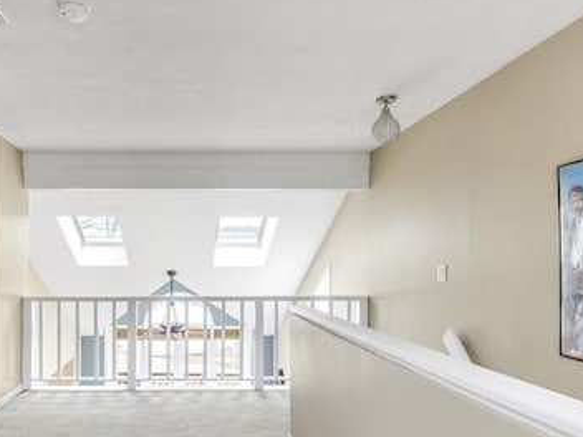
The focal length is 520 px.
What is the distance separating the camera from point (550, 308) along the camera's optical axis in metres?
2.66

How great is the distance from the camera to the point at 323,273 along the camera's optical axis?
22.1 feet

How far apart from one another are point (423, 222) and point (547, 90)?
149 centimetres

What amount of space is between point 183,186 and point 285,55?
2206 millimetres

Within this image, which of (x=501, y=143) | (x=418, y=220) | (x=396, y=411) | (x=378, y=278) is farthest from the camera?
(x=378, y=278)

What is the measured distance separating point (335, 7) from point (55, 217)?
14.6 ft

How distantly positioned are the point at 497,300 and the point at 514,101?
1.06 metres

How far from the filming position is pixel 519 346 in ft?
9.44

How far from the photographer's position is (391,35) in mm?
2601

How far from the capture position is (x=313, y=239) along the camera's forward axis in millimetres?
6653

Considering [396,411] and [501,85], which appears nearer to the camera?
[396,411]

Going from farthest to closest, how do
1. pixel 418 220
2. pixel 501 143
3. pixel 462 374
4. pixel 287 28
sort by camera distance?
pixel 418 220 > pixel 501 143 > pixel 287 28 > pixel 462 374

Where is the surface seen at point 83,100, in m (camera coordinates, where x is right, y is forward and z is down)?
(-1.33, 3.22, -0.75)

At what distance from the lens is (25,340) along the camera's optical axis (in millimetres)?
4277

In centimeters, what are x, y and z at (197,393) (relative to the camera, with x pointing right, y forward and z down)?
(-84, 449, 157)

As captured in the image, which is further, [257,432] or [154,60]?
[257,432]

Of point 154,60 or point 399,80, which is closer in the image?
point 154,60

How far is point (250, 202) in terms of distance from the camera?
19.0ft

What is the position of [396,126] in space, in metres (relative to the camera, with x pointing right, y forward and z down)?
(0.61, 3.37, -0.54)

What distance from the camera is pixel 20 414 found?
358 cm

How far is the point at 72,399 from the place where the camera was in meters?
4.07

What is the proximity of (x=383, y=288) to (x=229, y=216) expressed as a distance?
2034mm

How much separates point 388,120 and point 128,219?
3566mm
